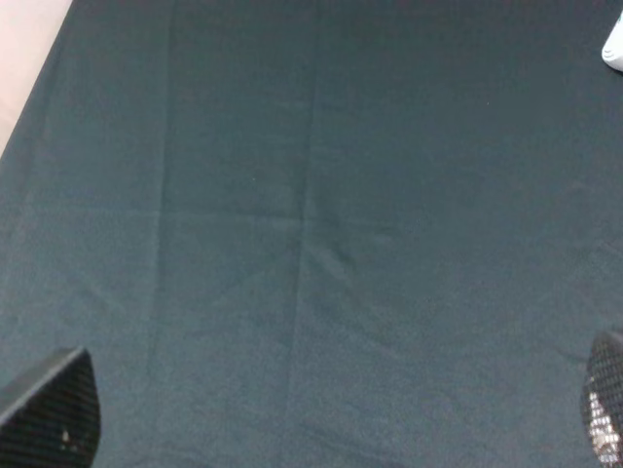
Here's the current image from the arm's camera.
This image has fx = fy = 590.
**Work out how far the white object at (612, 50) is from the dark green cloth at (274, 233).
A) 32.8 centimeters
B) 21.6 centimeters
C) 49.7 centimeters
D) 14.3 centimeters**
A

